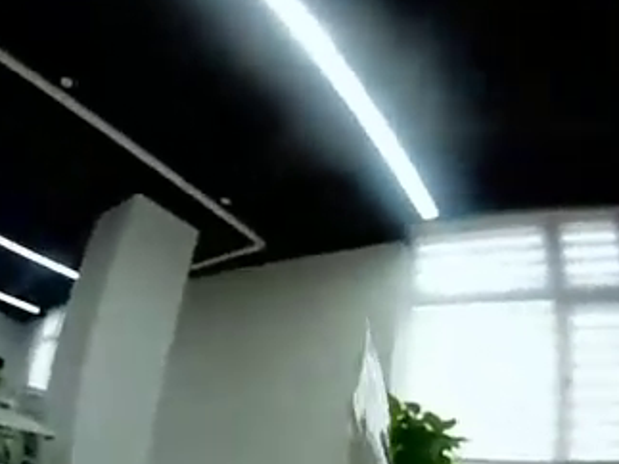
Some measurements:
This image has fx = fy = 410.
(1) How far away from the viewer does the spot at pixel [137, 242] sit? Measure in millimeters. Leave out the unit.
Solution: 3153
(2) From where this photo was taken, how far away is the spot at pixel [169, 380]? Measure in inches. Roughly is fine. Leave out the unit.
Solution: 159
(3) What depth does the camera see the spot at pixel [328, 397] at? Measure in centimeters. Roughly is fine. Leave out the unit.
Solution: 291
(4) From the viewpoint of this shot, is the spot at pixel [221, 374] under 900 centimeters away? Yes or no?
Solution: Yes.
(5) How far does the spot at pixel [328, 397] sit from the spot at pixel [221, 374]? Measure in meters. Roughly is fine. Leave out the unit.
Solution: 1.24
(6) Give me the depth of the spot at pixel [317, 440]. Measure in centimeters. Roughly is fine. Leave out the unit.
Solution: 277
